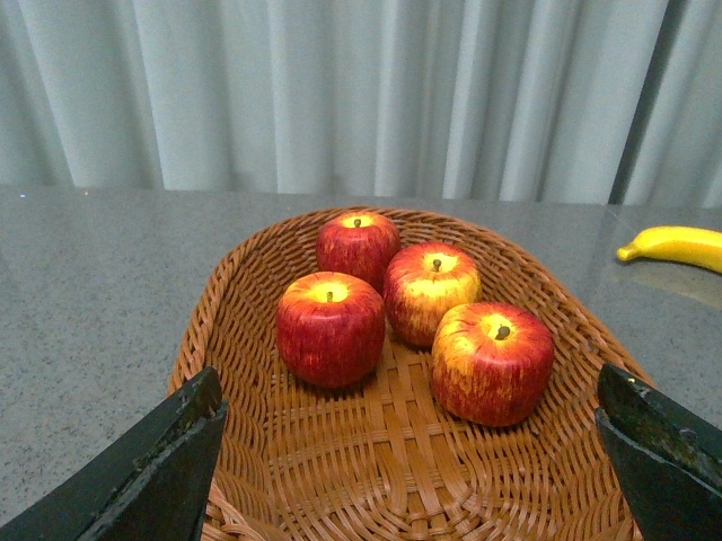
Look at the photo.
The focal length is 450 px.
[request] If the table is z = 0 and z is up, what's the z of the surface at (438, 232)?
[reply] around 0.057 m
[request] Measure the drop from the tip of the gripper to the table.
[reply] around 0.153 m
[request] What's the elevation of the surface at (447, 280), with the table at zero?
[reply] around 0.071 m
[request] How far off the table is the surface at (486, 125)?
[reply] around 0.100 m
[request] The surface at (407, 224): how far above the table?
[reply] around 0.060 m
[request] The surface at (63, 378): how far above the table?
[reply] around 0.000 m
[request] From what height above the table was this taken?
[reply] around 0.221 m
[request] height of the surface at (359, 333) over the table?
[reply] around 0.064 m
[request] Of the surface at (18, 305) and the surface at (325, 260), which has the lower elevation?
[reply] the surface at (18, 305)
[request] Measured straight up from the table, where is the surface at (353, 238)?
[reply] around 0.077 m
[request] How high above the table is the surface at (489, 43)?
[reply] around 0.203 m
